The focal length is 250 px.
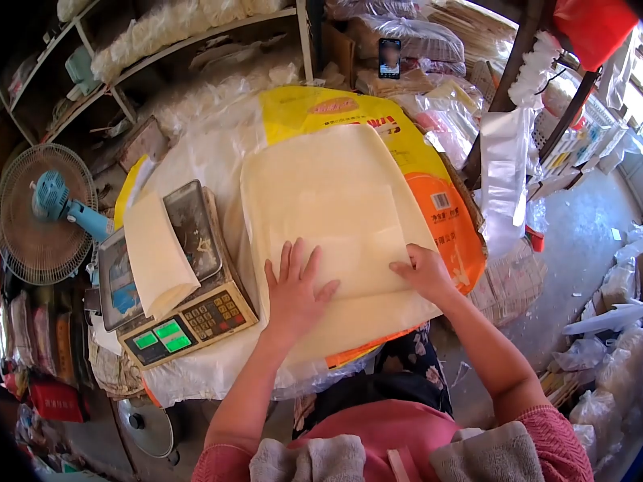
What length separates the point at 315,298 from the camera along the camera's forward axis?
0.366m

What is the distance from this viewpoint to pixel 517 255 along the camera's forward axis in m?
0.839

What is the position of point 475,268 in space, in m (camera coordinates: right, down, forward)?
(0.329, 0.058, 0.458)

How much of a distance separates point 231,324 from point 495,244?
1.735ft

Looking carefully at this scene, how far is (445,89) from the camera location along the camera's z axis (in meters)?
0.672

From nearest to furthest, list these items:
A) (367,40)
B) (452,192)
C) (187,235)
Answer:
(187,235), (452,192), (367,40)

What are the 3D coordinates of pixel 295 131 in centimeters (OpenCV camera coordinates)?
(-7.6, -30.3, 64.0)

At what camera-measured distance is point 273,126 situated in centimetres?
66.0

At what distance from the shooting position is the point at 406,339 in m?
0.488

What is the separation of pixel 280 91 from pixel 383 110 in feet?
1.220

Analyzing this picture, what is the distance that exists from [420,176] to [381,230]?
0.203m

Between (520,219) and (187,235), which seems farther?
(187,235)

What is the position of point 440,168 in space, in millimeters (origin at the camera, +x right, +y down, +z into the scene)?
(293, -183, 549)

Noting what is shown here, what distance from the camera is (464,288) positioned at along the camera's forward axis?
19.23 inches

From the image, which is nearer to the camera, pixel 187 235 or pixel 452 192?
pixel 187 235

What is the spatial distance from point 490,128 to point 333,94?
0.579 meters

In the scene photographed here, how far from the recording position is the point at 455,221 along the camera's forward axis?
0.510 m

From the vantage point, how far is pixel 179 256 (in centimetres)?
37.0

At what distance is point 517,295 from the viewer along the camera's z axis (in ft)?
2.552

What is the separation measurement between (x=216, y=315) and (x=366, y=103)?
2.371ft

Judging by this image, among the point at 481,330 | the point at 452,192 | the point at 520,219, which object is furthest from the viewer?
the point at 452,192

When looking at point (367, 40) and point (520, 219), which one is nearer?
point (520, 219)

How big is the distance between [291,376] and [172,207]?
42.4cm
